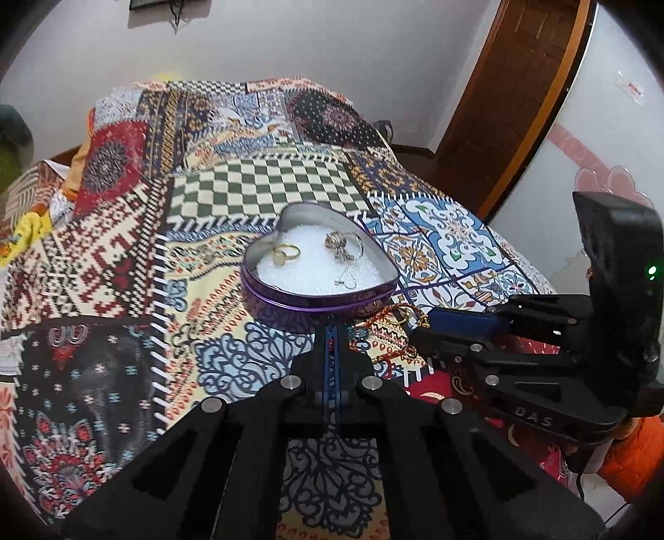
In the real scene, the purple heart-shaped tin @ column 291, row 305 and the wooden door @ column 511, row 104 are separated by 202 centimeters, point to point.
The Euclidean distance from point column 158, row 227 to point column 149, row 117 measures 41 centimeters.
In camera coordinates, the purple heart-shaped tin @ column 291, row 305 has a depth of 13 centimeters.
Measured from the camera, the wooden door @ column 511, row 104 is 119 centimeters away.
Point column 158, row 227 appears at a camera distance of 18 centimeters.
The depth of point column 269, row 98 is 58 centimeters.
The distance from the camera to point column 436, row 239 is 27 centimeters.
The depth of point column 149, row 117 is 36 centimeters.
